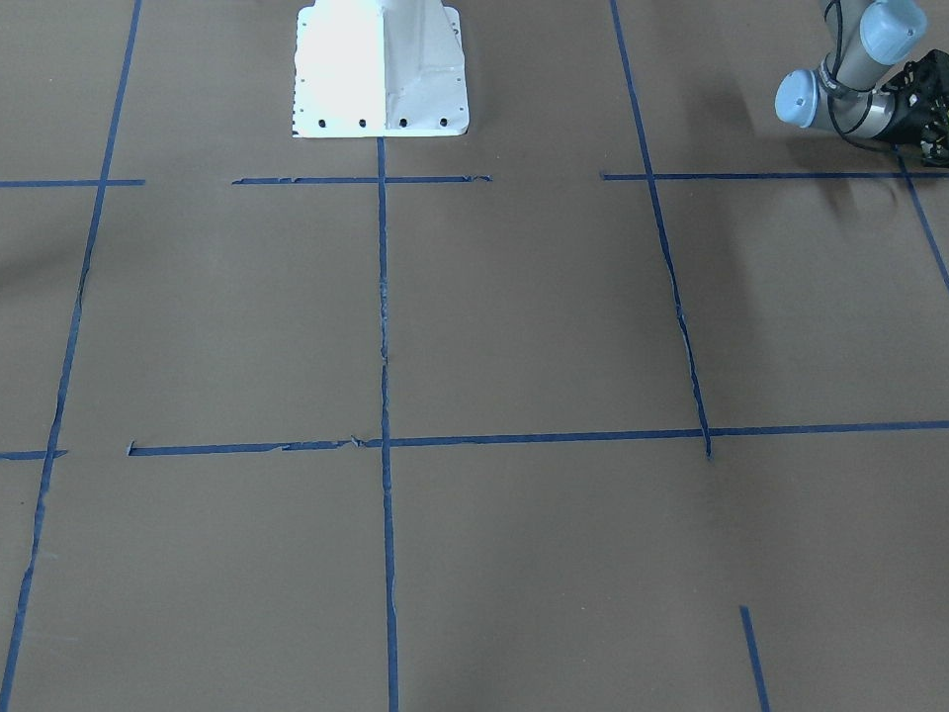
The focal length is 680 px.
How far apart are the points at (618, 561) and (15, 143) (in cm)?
101.4
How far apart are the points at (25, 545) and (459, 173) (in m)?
0.736
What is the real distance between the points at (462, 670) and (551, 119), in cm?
79.7
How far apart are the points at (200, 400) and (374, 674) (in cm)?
38.3
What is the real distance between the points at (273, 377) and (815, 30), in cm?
107.6
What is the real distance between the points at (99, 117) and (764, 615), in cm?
112.0
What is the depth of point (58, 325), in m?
0.880
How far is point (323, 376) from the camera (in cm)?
87.0
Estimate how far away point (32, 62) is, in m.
1.063
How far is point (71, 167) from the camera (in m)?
0.979
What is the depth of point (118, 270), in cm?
92.0
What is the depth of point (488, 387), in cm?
87.4
